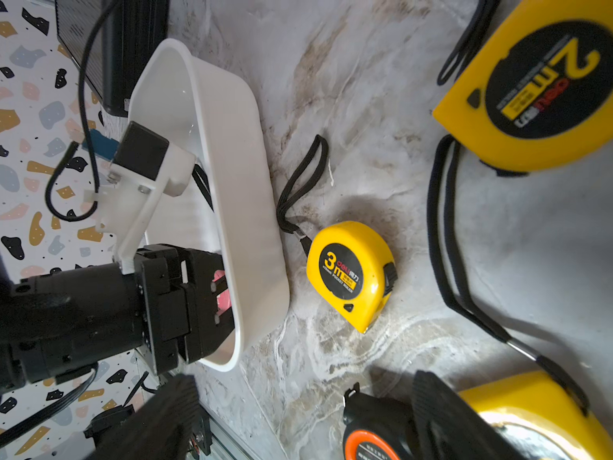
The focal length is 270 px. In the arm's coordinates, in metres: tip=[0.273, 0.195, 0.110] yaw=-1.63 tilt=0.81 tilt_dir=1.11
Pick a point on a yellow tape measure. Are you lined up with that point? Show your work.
Yellow tape measure: pixel (539, 421)
Spot straight below the gripper: (416, 303)
Gap right in the picture: about 0.061 m
Gap up in the picture: about -0.023 m
Picture right, in the arm's axes = (cos(yaw), sin(yaw)) = (cos(-1.63), sin(-1.63)) = (-0.059, -0.998)
Picture up, in the arm's axes = (-sin(yaw), cos(yaw)) = (0.998, -0.059)
Move = gap right * picture right + gap up * picture up = 0.061 * (-0.059, -0.998) + (-0.023) * (0.998, -0.059) = (-0.027, -0.060) m
New position = tip + move = (0.273, 0.195) + (-0.027, -0.060) = (0.246, 0.135) m
Distance to move = sqrt((-0.027)^2 + (-0.060)^2) = 0.066 m
Lined up (within 0.02 m)? 0.066 >= 0.02, so no
